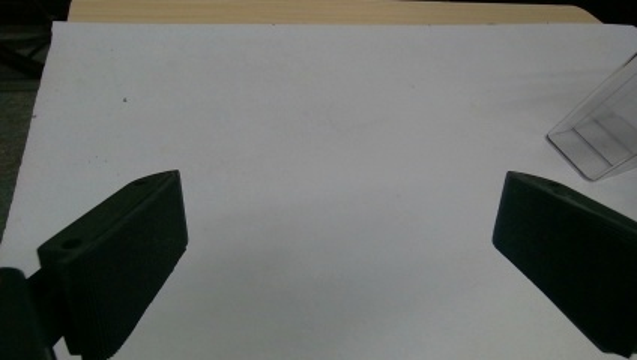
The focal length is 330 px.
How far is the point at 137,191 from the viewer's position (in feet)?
0.258

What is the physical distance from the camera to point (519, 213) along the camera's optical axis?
8.8cm

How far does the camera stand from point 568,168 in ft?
0.993

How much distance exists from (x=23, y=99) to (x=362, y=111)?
120.8 cm

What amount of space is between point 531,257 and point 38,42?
156.7cm

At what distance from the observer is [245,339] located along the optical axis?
0.589ft

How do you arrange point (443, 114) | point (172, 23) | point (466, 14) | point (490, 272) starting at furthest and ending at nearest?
1. point (466, 14)
2. point (172, 23)
3. point (443, 114)
4. point (490, 272)

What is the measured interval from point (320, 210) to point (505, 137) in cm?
20.7

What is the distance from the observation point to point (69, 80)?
10.33 inches

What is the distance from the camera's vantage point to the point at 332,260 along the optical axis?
0.215m

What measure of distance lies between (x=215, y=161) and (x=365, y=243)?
0.409 feet

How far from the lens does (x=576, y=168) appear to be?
1.000 feet

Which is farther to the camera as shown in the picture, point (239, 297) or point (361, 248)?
point (361, 248)

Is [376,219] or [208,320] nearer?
[208,320]

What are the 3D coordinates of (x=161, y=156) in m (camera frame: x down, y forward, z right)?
(-0.017, 0.236, -0.114)

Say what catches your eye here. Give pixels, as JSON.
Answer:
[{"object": "clear box", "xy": [600, 131]}]

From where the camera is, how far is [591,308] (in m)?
0.071

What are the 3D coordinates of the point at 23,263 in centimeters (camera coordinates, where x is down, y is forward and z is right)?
(4.6, 18.1, -16.5)
